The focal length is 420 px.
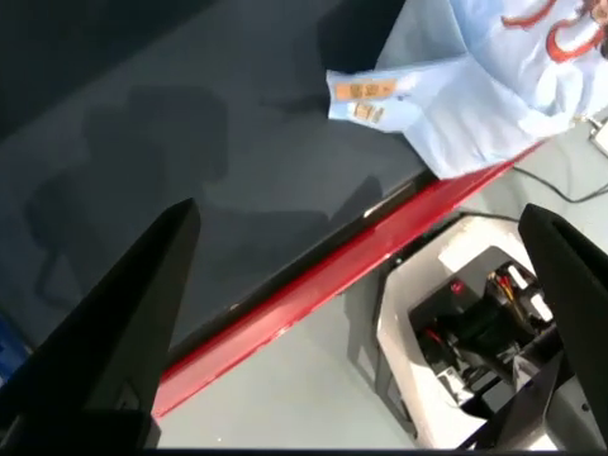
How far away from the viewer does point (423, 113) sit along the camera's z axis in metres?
0.193

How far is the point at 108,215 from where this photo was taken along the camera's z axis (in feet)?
0.760

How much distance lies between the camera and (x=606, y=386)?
8.6 cm

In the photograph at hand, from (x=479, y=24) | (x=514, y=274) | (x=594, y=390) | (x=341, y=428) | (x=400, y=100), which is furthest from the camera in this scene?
(x=341, y=428)

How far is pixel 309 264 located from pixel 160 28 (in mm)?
151

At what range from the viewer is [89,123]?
0.233 meters

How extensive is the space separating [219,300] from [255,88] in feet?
0.385

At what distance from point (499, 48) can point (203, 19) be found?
0.167m

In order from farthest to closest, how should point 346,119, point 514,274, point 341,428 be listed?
1. point 341,428
2. point 514,274
3. point 346,119

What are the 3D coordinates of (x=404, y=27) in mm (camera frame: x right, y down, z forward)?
(40, -80, 167)

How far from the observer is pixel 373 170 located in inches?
9.06

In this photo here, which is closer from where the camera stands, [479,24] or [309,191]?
[479,24]

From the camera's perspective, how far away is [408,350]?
0.974 metres

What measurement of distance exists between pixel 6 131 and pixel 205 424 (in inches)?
46.59

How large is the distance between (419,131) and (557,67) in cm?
8.7

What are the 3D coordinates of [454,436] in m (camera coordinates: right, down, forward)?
(0.361, 0.504, 0.984)

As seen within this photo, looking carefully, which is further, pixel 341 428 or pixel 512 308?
pixel 341 428

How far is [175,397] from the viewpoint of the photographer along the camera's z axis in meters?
0.244

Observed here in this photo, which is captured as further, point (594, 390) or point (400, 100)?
point (400, 100)

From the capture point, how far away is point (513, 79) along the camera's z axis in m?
0.128

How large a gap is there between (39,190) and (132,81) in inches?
3.01

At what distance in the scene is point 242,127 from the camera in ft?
0.759

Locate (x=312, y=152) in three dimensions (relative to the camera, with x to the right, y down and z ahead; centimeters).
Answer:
(0.4, -4.1, 23.1)
